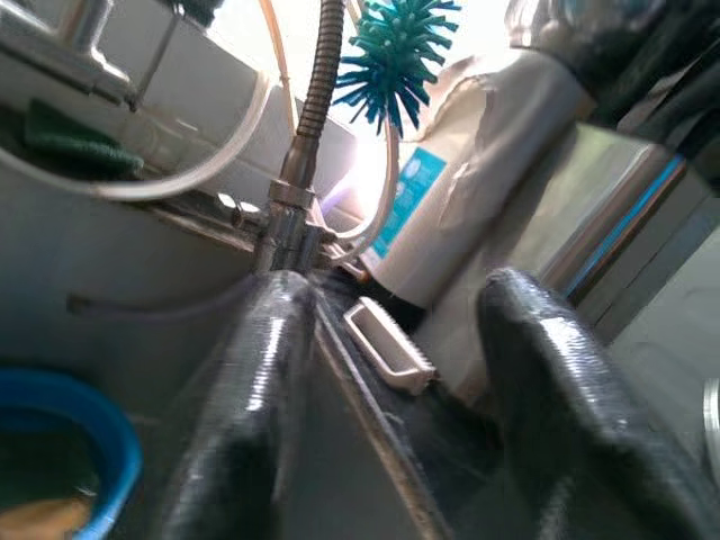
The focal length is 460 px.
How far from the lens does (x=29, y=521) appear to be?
11.61 inches

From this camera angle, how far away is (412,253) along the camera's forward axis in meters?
0.375

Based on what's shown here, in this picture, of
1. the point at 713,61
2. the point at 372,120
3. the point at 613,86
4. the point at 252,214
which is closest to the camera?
the point at 252,214

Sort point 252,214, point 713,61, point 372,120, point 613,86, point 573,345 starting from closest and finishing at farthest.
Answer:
point 573,345, point 252,214, point 372,120, point 713,61, point 613,86

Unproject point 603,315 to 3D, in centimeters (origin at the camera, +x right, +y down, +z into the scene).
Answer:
(17.2, 3.6, 31.8)

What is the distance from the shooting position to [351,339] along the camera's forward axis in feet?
1.077

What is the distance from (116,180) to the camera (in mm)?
323

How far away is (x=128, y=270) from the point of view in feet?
1.164

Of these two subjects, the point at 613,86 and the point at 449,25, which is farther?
the point at 613,86

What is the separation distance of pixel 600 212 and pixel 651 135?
0.061 m

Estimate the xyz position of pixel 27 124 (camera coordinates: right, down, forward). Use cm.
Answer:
(-22.4, -9.4, 29.2)

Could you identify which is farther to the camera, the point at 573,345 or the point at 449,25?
the point at 449,25

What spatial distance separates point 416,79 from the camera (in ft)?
0.803

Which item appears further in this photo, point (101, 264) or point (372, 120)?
point (101, 264)

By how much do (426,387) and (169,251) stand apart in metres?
0.233

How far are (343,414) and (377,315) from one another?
8.6 centimetres

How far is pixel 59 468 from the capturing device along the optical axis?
334 mm

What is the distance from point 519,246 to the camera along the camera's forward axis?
13.00 inches

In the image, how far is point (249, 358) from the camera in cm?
6.4

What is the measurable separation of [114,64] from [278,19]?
0.118 metres

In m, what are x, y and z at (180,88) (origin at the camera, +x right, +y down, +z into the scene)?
(-0.144, -0.140, 0.347)

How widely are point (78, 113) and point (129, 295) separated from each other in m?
0.143

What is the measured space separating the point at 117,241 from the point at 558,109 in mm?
357
